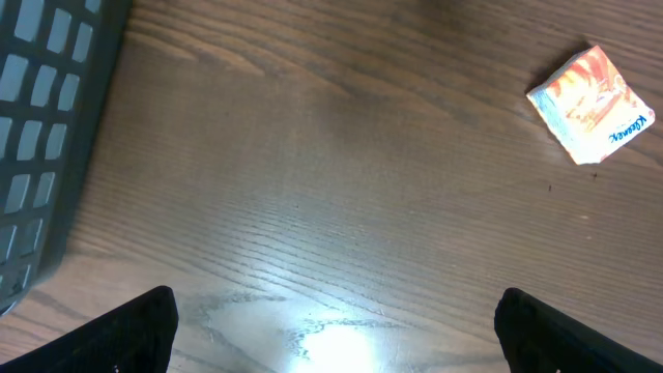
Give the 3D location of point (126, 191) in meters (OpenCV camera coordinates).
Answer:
(-0.183, 0.003, 0.295)

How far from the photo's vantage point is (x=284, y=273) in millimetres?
297

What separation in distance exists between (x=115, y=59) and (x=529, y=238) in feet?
1.270

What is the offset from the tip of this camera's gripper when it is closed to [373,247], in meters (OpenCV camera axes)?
(0.035, 0.018, 0.198)

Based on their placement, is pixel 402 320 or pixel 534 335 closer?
pixel 534 335

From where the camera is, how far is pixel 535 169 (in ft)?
0.934

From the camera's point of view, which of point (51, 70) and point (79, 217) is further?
point (79, 217)

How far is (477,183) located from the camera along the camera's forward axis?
28.7cm

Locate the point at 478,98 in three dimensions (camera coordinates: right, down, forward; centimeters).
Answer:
(12.1, -7.5, 28.2)

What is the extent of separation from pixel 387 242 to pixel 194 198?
17.4 cm

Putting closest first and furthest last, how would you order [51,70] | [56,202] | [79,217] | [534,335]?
[534,335]
[51,70]
[56,202]
[79,217]

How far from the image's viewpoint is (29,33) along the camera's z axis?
0.625 ft

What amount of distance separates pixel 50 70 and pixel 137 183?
10.9 centimetres

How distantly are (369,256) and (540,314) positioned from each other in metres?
0.222

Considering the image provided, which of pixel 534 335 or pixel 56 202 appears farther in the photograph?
pixel 56 202

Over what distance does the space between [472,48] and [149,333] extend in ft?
0.971

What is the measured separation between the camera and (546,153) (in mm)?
283

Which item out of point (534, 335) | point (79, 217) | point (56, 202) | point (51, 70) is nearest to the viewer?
point (534, 335)

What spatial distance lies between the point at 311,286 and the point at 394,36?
0.225 metres

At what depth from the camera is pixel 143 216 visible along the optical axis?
29.7cm

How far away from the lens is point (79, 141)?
0.268m

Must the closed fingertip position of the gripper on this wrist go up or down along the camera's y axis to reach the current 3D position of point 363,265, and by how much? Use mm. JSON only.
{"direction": "down", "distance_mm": 35}

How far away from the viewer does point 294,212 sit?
0.293m

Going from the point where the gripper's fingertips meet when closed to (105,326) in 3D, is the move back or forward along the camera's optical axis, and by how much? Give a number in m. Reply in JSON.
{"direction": "back", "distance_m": 0.026}

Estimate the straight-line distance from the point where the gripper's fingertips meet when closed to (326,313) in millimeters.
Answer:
218

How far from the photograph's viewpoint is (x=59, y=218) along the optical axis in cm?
27.6

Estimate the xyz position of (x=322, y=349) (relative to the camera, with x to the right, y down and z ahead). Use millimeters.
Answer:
(-10, 146, 301)
